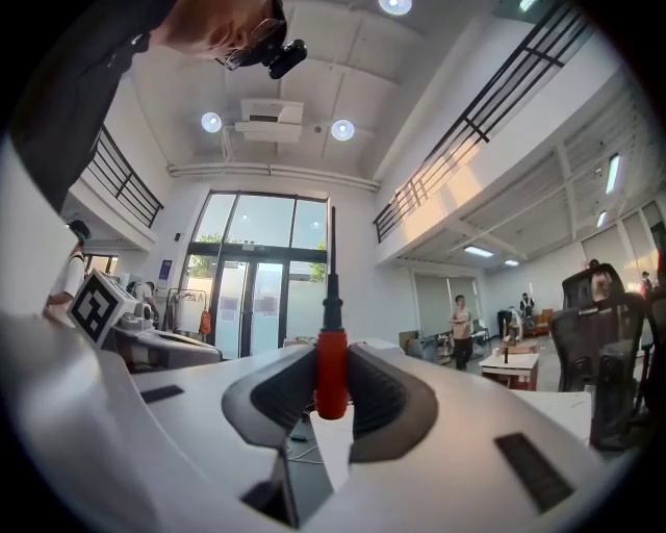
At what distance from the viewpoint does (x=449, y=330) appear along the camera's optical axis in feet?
14.169

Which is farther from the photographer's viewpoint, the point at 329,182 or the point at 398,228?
the point at 329,182

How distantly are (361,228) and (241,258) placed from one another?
3.206 metres

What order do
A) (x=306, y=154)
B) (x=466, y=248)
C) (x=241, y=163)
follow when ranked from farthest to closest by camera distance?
(x=306, y=154)
(x=241, y=163)
(x=466, y=248)

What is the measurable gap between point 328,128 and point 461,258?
564.3cm

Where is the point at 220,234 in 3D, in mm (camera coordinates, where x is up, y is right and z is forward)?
(854, -2999, 3503)

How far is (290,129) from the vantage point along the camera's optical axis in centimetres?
311.1

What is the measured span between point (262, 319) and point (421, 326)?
4.216 m

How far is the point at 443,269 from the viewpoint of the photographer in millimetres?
4615

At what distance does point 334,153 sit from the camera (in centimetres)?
447.3

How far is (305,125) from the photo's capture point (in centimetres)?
354.0

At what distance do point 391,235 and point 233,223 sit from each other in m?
3.992

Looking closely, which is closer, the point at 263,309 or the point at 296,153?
the point at 263,309

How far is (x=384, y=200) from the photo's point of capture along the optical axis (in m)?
4.124

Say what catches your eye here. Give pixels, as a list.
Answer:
- screwdriver (331, 374)

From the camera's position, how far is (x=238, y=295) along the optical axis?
127.47 inches

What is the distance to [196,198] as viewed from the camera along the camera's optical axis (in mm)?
3381

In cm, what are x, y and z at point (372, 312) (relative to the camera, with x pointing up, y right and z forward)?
(-108.0, 87.2, 360.4)
